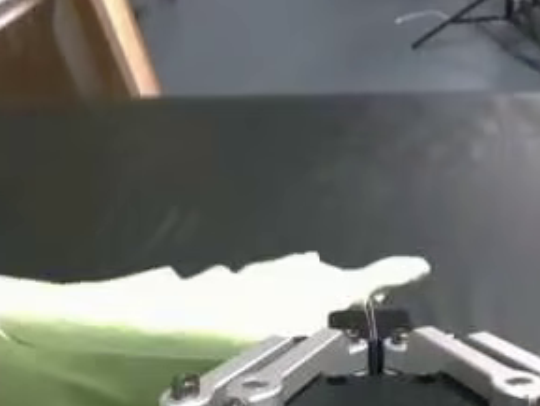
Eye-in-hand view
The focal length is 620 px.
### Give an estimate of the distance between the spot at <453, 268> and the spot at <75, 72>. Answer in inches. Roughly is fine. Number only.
43

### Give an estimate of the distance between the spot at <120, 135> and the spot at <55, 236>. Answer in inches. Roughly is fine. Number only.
5

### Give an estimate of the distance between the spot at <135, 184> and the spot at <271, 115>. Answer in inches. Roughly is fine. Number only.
5

